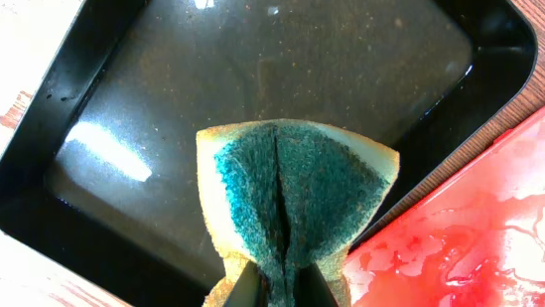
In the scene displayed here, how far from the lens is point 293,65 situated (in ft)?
0.635

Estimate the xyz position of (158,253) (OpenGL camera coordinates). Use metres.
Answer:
(-0.087, -0.076, -0.247)

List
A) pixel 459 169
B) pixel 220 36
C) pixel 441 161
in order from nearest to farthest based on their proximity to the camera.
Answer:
pixel 441 161 < pixel 220 36 < pixel 459 169

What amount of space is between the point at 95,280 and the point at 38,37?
0.154m

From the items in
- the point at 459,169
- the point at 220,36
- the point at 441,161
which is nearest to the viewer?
the point at 441,161

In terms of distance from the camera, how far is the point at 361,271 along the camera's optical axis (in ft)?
0.797

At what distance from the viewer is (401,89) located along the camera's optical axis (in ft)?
0.641

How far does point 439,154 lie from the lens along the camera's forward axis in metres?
0.173

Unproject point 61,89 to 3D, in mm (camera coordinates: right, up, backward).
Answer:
(-117, 35, -181)

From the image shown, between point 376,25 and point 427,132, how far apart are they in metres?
0.070

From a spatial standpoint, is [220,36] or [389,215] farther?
[389,215]

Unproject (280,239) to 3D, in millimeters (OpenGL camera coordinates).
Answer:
(2, -22, -84)

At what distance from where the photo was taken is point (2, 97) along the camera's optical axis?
0.685ft

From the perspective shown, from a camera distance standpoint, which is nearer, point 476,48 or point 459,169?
point 476,48

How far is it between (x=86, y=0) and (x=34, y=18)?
0.068m

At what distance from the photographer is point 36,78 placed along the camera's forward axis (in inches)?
8.01

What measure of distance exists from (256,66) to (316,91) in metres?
0.039

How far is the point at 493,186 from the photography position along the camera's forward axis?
216mm

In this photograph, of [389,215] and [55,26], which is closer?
[55,26]

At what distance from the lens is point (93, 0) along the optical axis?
153 millimetres

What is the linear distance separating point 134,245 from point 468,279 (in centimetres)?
25.8

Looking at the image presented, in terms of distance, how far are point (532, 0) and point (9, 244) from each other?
0.394 meters

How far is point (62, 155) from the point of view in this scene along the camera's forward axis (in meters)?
0.220
